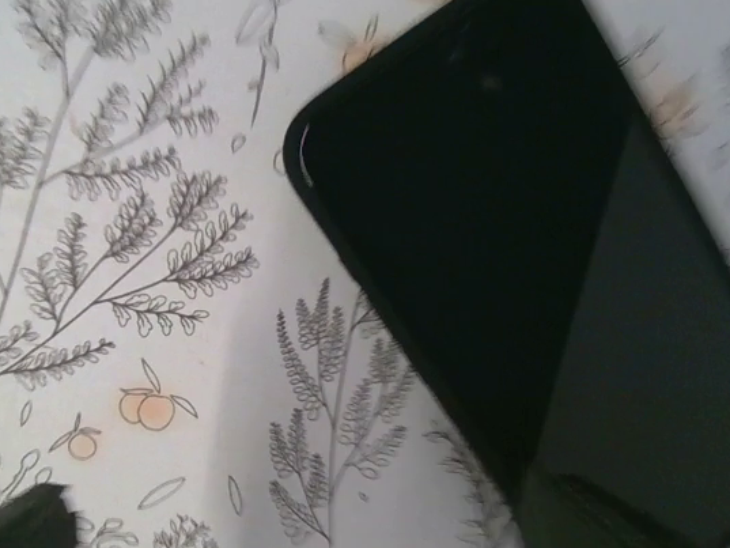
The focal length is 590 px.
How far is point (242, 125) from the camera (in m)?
0.14
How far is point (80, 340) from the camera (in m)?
0.14
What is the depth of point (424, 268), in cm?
14.2
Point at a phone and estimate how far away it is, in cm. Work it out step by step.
Location: (485, 180)
Edges: (426, 381), (695, 204)
Span in pixels = √((695 − 426)² + (381 − 204)²) = 322 px
Actual span ≈ 8.1 cm
Distance from the camera = focal length × actual span ÷ span in pixels = 590 × 8.1 ÷ 322 = 14.8 cm
